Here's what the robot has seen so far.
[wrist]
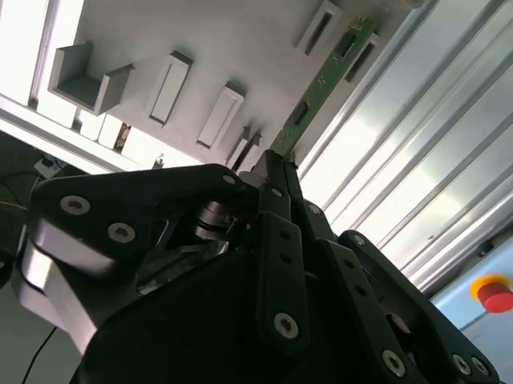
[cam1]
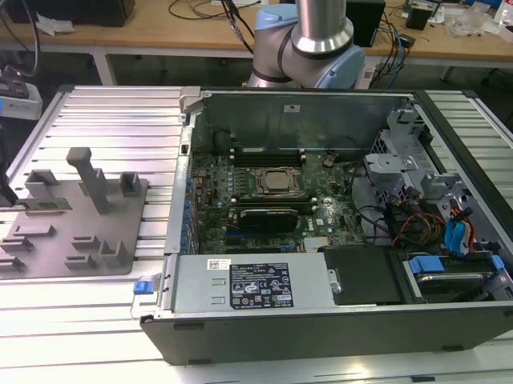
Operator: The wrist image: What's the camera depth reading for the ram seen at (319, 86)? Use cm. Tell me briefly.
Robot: About 17.2 centimeters.
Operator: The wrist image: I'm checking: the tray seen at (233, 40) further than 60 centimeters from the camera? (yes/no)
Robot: no
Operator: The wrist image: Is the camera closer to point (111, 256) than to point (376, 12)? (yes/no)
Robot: yes
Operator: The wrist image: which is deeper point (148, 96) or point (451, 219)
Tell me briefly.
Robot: Probably point (451, 219).
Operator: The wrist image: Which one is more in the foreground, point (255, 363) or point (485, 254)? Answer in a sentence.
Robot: I'd say point (255, 363).
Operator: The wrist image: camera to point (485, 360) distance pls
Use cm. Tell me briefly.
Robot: 8.7 centimeters, roughly.
